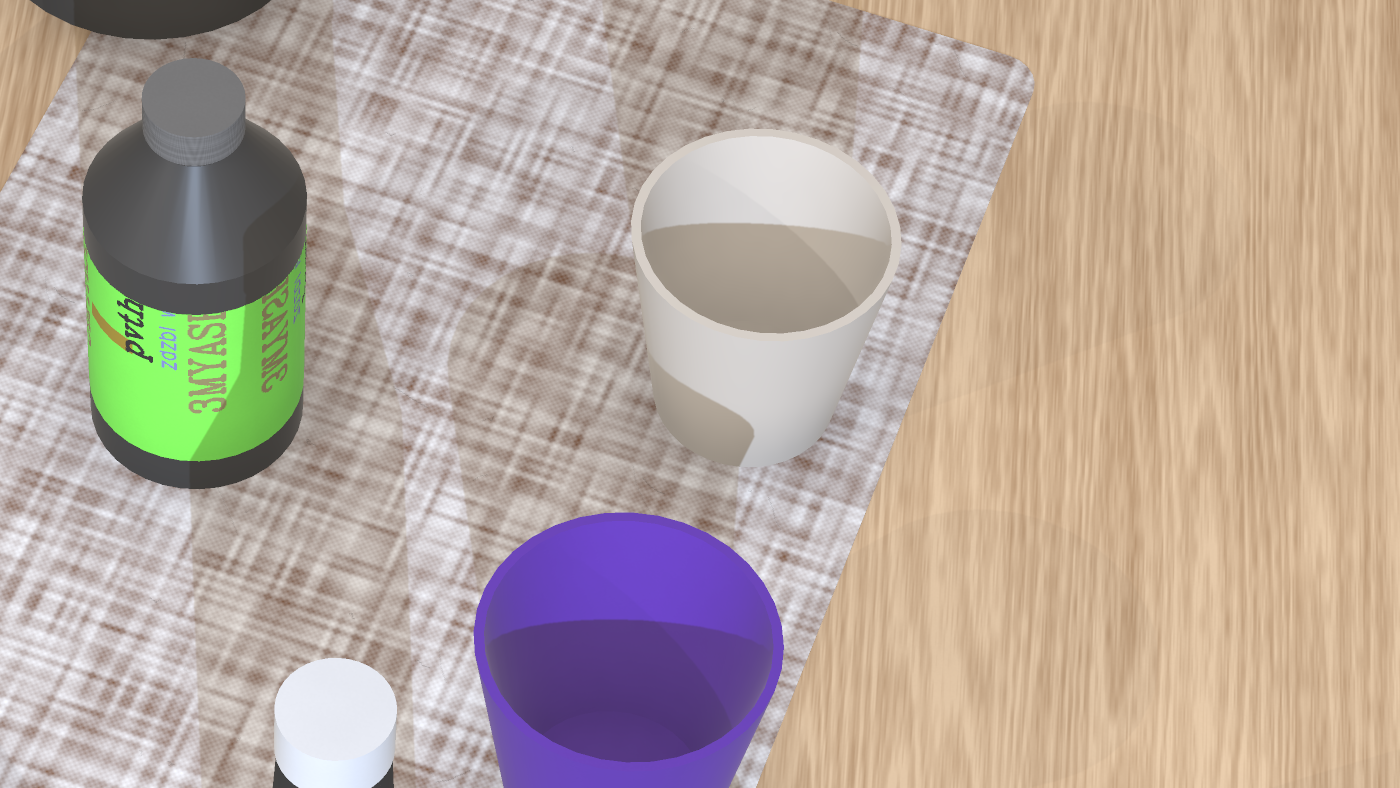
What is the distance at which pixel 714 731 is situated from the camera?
1.44 m

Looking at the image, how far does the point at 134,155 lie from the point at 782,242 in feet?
0.73

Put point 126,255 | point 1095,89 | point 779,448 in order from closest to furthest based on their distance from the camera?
point 126,255
point 779,448
point 1095,89

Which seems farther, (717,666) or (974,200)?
(974,200)

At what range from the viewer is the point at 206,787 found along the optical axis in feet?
4.72

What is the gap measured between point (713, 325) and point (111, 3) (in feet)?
0.87

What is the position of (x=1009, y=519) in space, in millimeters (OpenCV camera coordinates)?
(97, 39, 1521)

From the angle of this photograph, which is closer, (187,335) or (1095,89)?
(187,335)

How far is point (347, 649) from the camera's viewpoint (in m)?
1.47

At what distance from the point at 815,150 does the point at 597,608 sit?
169 millimetres

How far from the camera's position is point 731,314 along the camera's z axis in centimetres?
155.2

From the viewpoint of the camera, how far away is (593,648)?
1441 mm

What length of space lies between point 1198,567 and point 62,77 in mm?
408

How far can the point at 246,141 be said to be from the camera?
4.662 feet

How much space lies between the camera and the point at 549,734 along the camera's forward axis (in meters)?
1.46

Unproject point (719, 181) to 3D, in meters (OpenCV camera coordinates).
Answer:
(0.006, -0.066, 1.509)

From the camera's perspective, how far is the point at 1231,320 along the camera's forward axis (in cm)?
157.6

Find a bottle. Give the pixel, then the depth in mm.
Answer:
(195, 284), 1421 mm
